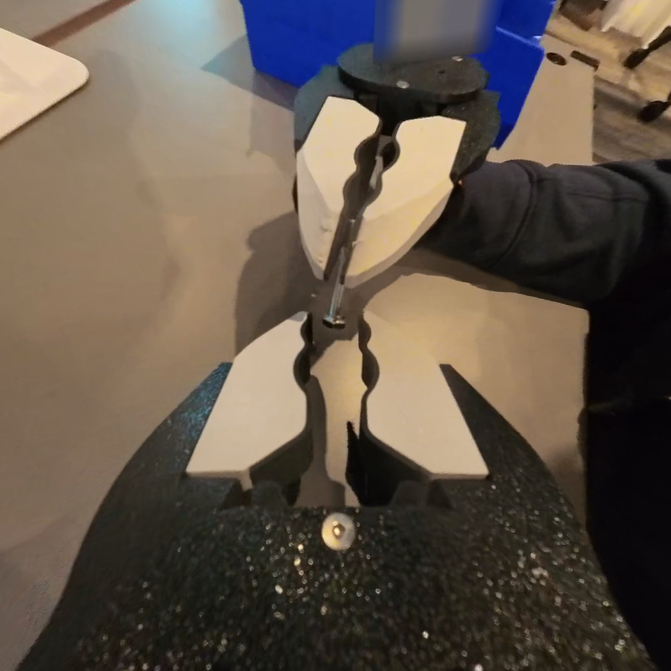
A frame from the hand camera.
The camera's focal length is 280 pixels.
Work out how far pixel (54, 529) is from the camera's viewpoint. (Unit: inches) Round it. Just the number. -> 6
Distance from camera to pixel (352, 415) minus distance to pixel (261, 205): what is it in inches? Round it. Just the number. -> -2
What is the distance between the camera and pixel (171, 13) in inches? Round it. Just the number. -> 13
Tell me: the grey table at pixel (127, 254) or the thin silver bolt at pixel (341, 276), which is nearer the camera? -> thin silver bolt
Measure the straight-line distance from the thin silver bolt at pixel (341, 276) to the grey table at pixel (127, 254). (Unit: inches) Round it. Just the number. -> 8
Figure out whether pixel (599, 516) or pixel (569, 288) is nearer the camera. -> pixel (599, 516)
